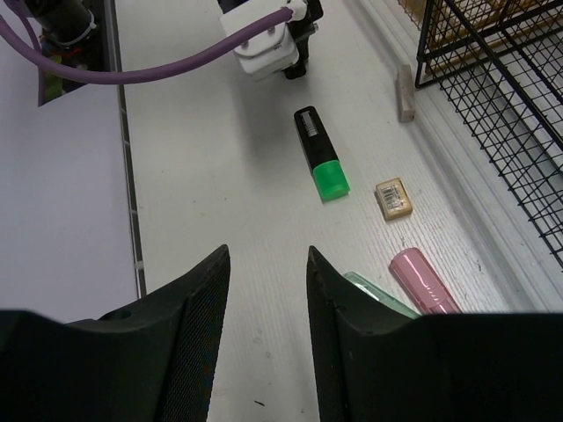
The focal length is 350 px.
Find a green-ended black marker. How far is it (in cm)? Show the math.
Pixel: (323, 162)
Edges: (307, 158), (333, 148)
Span in pixels = sqrt((333 - 307)^2 + (158 - 148)^2) = 28 px
Physical span: about 2.7 cm
Depth = focal length * physical span / span in pixels = 350 * 2.7 / 28 = 33.8 cm
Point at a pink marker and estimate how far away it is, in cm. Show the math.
Pixel: (417, 277)
Edges: (410, 296), (438, 276)
Span in pixels = sqrt((438 - 410)^2 + (296 - 276)^2) = 34 px
Physical span: about 2.7 cm
Depth = focal length * physical span / span in pixels = 350 * 2.7 / 34 = 27.8 cm
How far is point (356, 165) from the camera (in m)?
0.333
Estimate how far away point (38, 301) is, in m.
0.368
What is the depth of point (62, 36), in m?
0.474
